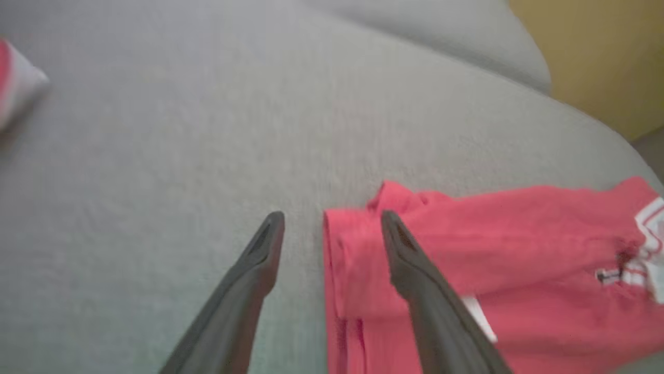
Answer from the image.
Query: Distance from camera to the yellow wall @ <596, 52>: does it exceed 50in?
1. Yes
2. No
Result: 2
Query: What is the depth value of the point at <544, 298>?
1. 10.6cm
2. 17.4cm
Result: 2
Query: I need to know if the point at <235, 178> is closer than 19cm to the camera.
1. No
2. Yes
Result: 2
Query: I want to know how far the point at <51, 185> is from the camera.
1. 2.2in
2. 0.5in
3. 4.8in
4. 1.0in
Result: 3
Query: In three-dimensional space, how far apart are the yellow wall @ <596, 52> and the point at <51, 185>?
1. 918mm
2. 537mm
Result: 1
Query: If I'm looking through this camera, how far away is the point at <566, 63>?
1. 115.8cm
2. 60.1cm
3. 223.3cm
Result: 2
